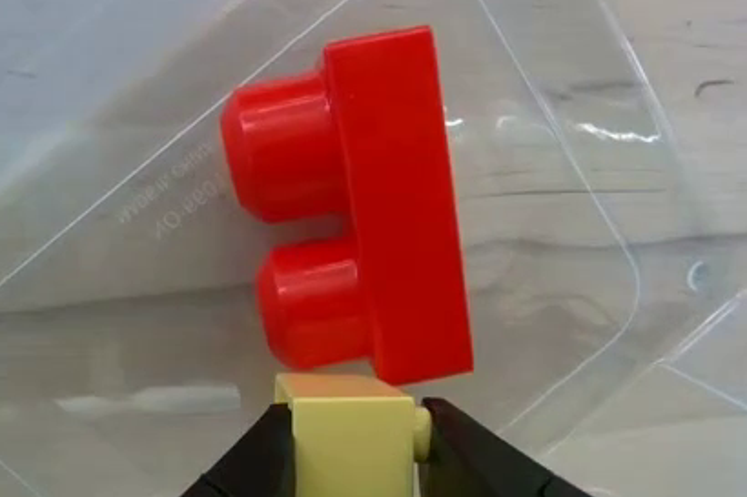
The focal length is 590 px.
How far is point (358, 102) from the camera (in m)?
0.11
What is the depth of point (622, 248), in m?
0.16
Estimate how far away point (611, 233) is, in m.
0.15
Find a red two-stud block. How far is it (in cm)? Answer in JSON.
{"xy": [332, 131], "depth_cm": 11.4}
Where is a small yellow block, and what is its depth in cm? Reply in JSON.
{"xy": [358, 419], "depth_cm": 9.2}
